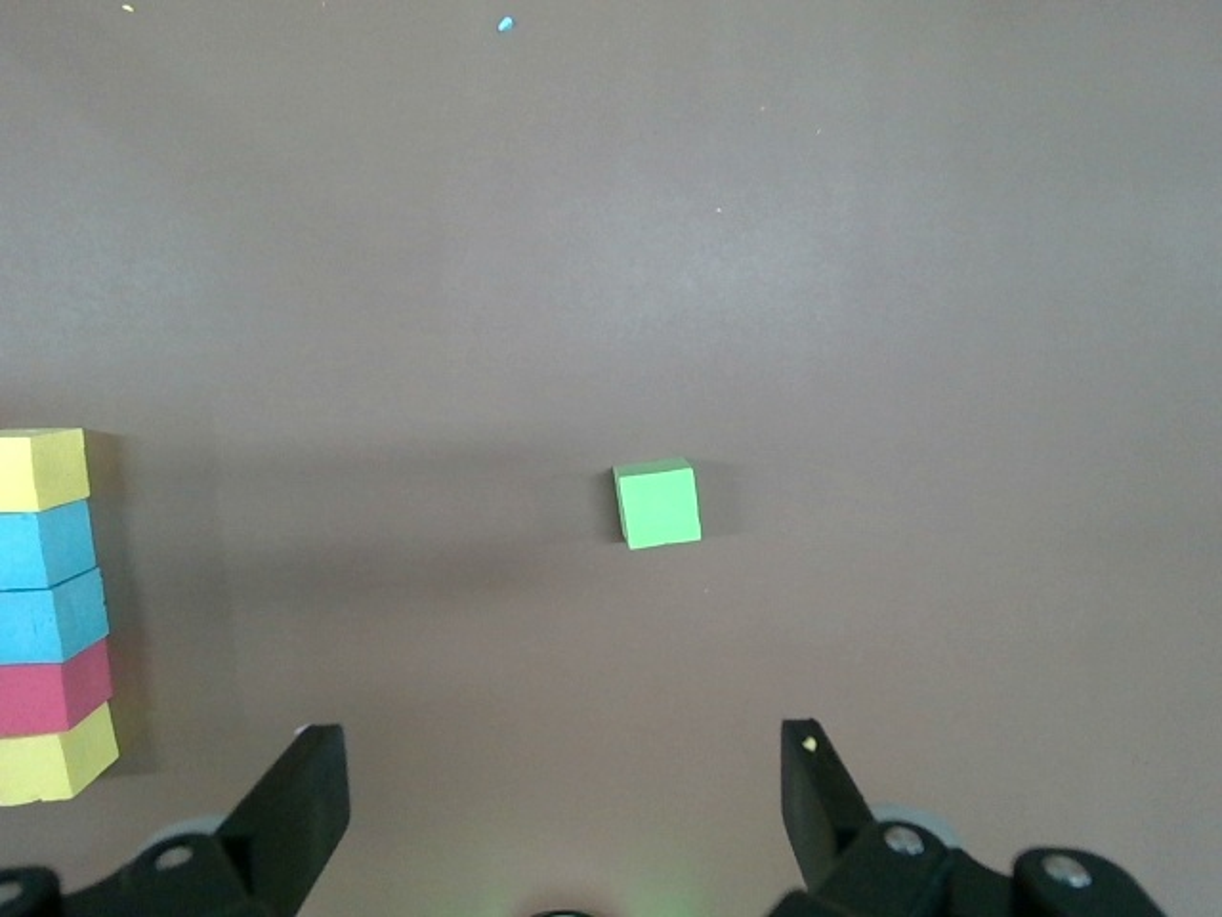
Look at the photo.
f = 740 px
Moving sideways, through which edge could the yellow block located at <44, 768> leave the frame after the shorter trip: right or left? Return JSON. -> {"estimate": "left"}
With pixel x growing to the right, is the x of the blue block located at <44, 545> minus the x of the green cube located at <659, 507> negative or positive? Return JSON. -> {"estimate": "negative"}
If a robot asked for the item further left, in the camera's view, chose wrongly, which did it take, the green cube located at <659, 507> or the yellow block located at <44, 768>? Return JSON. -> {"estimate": "the green cube"}
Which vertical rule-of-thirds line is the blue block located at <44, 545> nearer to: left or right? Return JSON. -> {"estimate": "left"}
